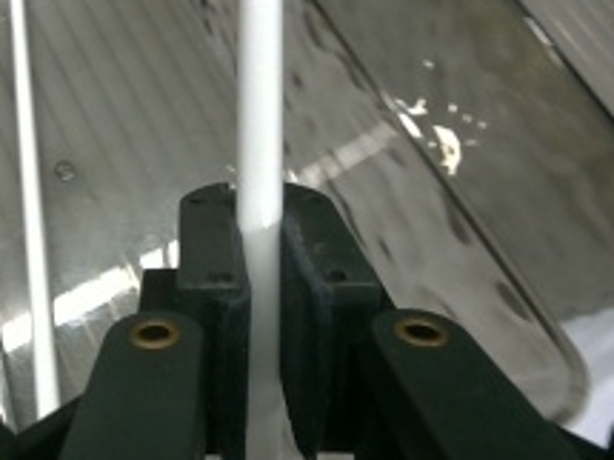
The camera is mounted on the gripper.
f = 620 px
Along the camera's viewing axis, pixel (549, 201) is 21 centimeters out.
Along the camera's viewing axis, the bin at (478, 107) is 21 centimeters out.
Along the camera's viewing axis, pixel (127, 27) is 23 centimeters out.
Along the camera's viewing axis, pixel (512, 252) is 23 centimeters out.
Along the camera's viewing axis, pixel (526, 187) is 21 centimeters out.
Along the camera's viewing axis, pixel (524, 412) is 6 centimeters out.
